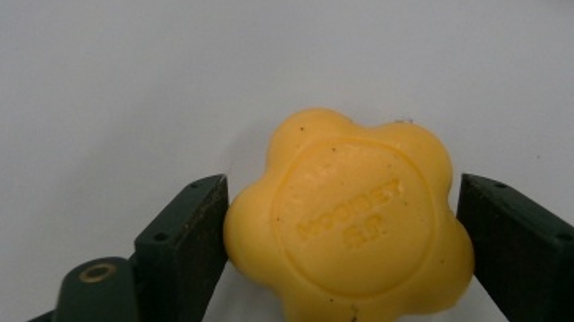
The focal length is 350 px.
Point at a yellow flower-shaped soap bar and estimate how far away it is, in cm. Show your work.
Position in the image: (345, 233)
Endpoints: (276, 133), (431, 311)
Span in pixels = sqrt((431 - 276)^2 + (311 - 133)^2) = 236 px
Actual span: about 5.0 cm
Distance = focal length * actual span / span in pixels = 350 * 5.0 / 236 = 7.4 cm
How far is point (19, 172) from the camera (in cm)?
12.1
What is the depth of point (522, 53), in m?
0.133
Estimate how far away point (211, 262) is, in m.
0.080
